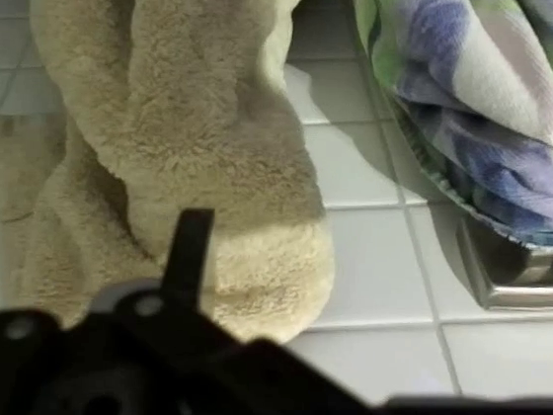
3D distance between point (56, 22) and point (522, 151) = 0.193 m
farther from camera (point (522, 151) vs point (99, 346)) = point (522, 151)
the metal mount at (525, 278) depth estimate = 0.304 m
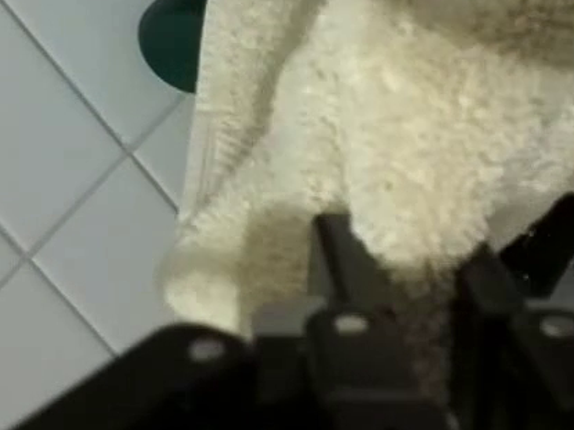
3D distance between point (184, 394) and point (21, 311) = 0.336 m
farther from camera (point (13, 177) vs point (448, 268)) = point (13, 177)
point (316, 100) depth estimate = 0.162 m
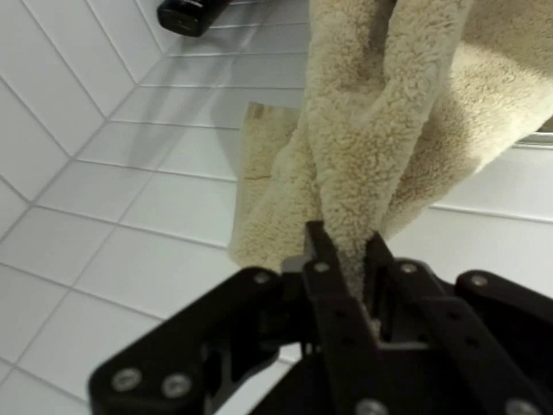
3D distance between the beige towel at (359, 143) and point (93, 383) = 0.107 m
farther from camera (the beige towel at (359, 143) vs point (395, 246)) = point (395, 246)
point (93, 383) depth estimate = 0.079 m
